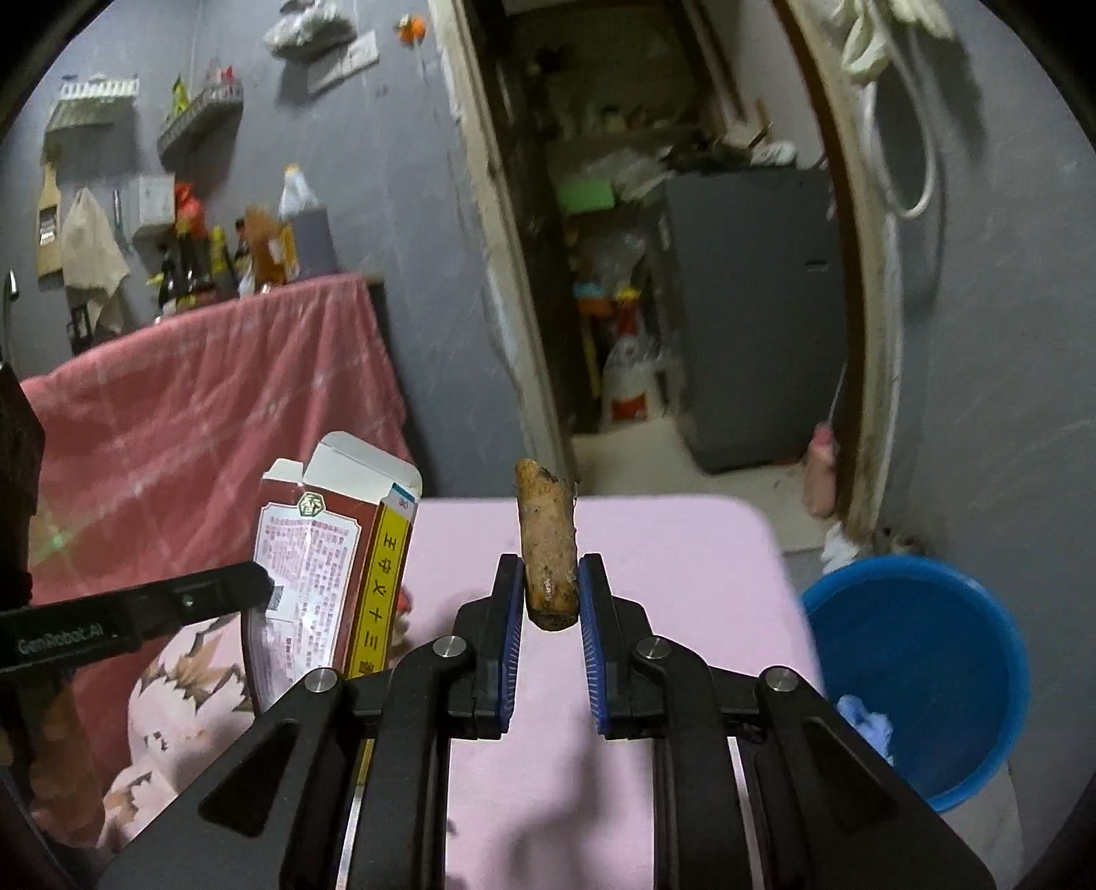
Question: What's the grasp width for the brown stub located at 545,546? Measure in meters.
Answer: 0.017 m

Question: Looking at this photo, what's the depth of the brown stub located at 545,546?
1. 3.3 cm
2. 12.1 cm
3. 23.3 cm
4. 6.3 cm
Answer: 2. 12.1 cm

